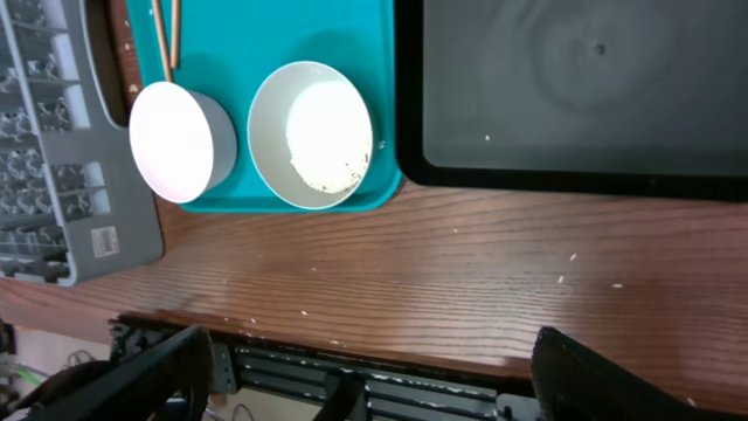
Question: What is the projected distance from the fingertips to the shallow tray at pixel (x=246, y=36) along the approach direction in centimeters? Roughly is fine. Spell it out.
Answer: thirty-three centimetres

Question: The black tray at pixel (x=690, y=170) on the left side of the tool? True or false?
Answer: false

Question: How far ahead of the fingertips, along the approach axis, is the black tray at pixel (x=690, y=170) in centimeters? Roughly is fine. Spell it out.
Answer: seventeen centimetres

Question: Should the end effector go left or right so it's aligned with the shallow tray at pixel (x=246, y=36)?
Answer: left

